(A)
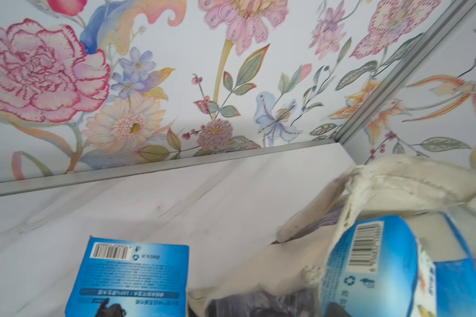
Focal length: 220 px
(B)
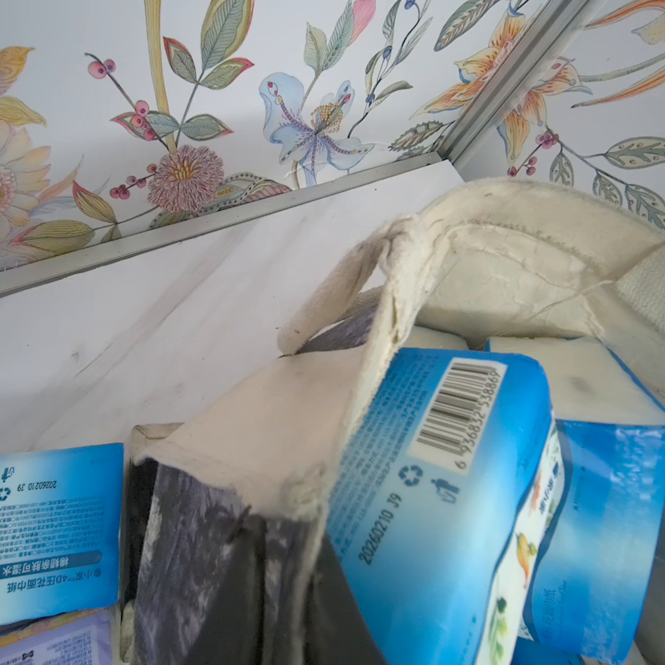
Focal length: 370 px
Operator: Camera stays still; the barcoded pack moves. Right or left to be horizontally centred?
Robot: left
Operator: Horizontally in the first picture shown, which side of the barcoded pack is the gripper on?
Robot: right
